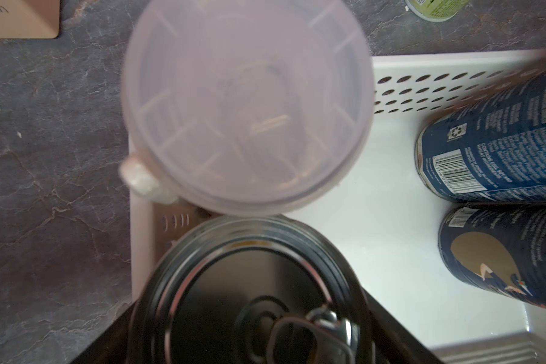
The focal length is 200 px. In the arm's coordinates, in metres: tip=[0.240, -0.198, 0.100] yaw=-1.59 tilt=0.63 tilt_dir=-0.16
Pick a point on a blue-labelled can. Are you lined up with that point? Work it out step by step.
Blue-labelled can: pixel (492, 247)
Going straight down, the gripper lands at: (242, 257)
Gap right in the picture ≈ 0.192 m
Gap up in the picture ≈ 0.011 m
Picture right, in the arm's axes = (cos(yaw), sin(yaw)) = (cos(-1.59), sin(-1.59)) = (-0.019, -1.000)
Picture up, in the arm's axes = (-sin(yaw), cos(yaw)) = (1.000, -0.019)
Move = gap right × picture right + gap up × picture up = 0.192 × (-0.019, -1.000) + 0.011 × (1.000, -0.019) = (0.007, -0.192) m
New position = tip + move = (0.240, -0.198) + (0.007, -0.192) = (0.247, -0.390) m
Distance to move = √(0.007² + (-0.192)²) = 0.192 m
Lined up (within 0.02 m)? 0.192 ≥ 0.02, so no
